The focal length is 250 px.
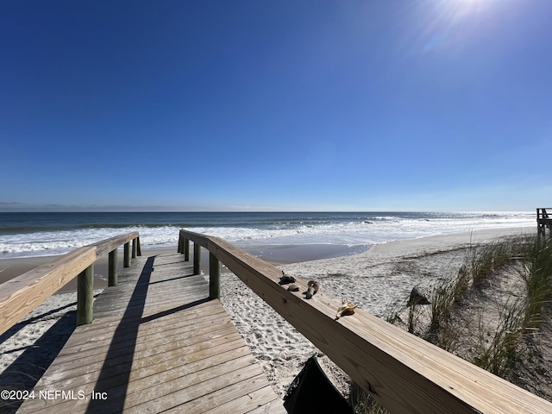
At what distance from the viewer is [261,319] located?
13.8ft

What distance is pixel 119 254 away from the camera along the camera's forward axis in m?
10.8

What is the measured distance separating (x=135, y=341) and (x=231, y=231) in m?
19.7

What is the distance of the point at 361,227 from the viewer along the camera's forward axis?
28219mm

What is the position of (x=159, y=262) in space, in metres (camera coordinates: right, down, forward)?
(-3.14, 1.50, 6.69)

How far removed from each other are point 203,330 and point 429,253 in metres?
11.4

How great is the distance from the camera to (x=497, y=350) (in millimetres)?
2031

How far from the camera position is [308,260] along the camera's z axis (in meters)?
10.5

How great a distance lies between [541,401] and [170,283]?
495cm

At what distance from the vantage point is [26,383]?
9.21 feet

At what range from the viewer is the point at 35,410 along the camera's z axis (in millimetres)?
1701

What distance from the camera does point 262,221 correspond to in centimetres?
4019

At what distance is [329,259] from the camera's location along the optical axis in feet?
33.5

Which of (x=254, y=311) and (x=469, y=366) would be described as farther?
(x=254, y=311)

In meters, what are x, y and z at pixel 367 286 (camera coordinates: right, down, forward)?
(2.30, 2.00, 6.19)

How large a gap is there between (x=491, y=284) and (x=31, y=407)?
5.94m

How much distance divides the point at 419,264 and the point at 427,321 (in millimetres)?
6488

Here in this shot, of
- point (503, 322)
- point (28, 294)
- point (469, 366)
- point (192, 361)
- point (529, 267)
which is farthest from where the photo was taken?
point (529, 267)

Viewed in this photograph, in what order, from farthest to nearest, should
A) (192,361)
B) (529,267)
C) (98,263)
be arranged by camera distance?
1. (98,263)
2. (529,267)
3. (192,361)

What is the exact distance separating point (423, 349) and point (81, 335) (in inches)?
130

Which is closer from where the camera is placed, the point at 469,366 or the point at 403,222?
the point at 469,366

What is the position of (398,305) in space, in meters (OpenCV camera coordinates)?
(2.31, 1.87, 4.68)

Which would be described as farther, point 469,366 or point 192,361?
point 192,361
